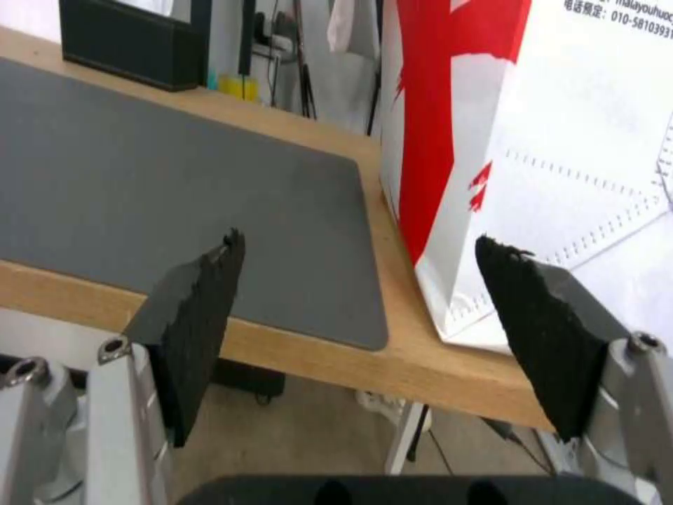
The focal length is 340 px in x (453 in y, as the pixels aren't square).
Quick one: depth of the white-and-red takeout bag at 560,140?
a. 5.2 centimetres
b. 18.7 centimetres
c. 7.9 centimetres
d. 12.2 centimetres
b

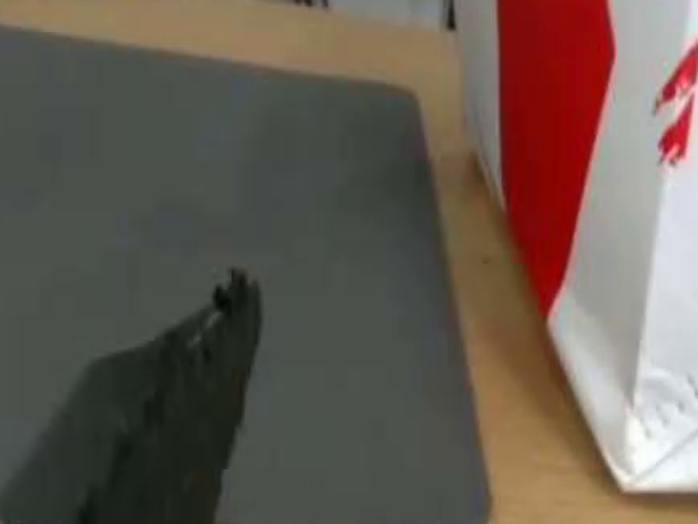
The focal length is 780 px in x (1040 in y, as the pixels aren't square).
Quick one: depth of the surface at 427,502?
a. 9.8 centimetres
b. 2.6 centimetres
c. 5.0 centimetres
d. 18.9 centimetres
d

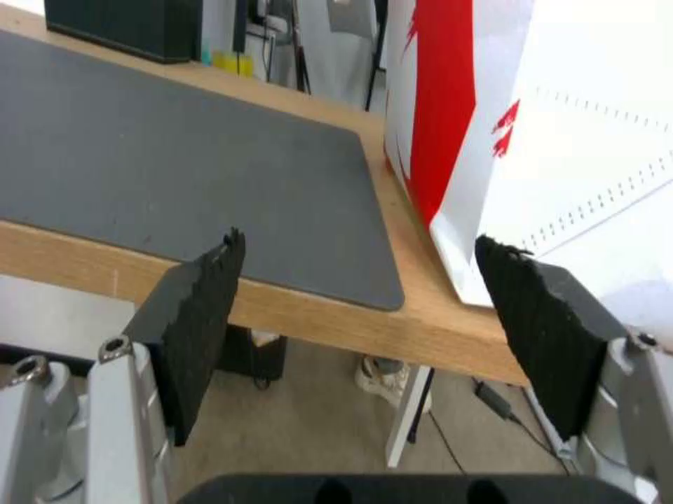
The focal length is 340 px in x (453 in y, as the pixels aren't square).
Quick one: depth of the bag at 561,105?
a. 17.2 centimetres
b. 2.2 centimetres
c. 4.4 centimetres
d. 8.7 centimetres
a

